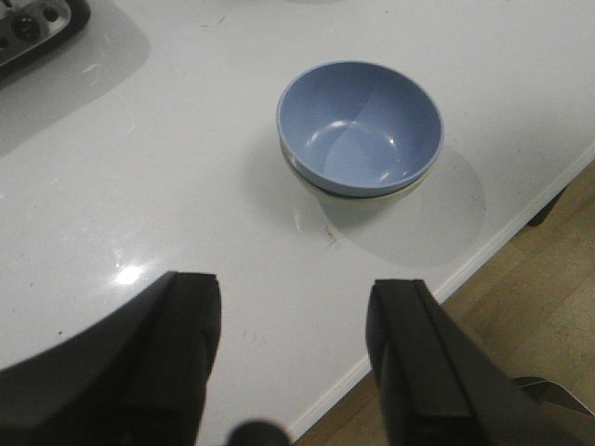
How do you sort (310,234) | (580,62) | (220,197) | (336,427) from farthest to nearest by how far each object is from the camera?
(336,427) → (580,62) → (220,197) → (310,234)

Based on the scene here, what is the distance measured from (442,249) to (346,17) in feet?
0.987

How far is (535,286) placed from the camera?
1146 millimetres

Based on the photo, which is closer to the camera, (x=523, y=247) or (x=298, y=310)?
(x=298, y=310)

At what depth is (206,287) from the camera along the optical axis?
108mm

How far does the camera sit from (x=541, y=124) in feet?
1.425

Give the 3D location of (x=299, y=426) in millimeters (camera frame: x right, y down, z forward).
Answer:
(1, 159, 326)

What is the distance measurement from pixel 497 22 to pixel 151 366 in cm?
53.7

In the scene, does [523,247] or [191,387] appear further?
[523,247]

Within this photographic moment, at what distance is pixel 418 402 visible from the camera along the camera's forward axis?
7.5 centimetres

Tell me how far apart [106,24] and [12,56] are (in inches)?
4.48

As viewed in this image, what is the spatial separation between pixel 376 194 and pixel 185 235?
176mm

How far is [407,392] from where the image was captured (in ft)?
0.259

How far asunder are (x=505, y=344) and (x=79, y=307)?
1.005 metres

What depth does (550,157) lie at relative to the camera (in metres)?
0.416

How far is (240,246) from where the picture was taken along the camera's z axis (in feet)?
1.302

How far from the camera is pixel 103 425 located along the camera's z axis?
0.074m

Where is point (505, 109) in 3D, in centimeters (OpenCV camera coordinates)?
(20.1, -9.1, 44.6)

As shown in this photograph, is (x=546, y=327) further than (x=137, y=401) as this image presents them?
Yes

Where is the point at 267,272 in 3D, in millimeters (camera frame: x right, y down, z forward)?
(-26, 59, 383)

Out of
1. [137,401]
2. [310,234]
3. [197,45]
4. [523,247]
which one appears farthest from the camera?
[523,247]

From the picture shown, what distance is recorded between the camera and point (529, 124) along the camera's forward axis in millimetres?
435

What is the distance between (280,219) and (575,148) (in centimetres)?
27.7
